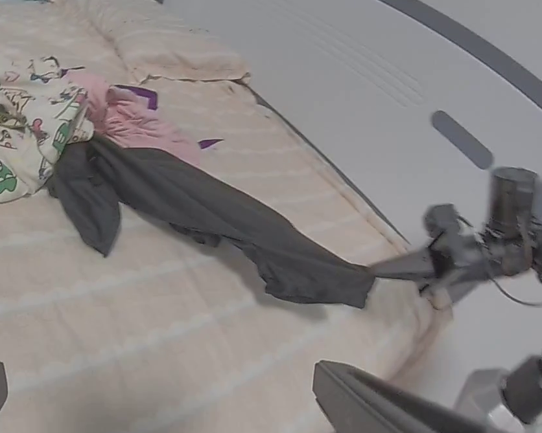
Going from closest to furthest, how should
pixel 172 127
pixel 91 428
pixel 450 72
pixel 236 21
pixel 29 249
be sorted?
pixel 91 428 → pixel 29 249 → pixel 172 127 → pixel 450 72 → pixel 236 21

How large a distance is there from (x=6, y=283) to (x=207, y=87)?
79.4cm

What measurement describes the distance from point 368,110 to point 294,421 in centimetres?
67.7

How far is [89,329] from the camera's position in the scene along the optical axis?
28.8cm

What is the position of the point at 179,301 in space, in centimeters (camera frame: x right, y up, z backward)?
(-10.3, -10.1, -37.6)

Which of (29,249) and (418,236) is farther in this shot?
(418,236)

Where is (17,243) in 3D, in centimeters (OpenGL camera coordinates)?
(-27.0, -3.2, -29.4)

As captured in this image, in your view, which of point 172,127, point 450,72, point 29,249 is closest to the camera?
point 29,249

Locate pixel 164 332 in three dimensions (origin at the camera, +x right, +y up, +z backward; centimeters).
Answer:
(-10.8, -12.6, -33.7)

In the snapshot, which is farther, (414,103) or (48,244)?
(414,103)

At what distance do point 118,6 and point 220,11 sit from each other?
0.345 metres

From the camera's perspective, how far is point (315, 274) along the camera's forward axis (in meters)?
0.398

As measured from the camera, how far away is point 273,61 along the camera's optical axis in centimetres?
93.4

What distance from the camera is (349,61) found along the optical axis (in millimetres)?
803

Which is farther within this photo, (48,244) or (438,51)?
(438,51)

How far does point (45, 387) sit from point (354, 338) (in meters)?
0.418

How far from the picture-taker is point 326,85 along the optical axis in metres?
0.852

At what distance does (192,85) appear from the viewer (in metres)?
0.867

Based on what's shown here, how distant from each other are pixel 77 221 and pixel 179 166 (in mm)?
157

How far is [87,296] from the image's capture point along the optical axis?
30.9cm

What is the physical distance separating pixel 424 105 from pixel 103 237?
2.275 feet

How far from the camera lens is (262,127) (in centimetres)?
88.4

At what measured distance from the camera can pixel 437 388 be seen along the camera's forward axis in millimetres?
743
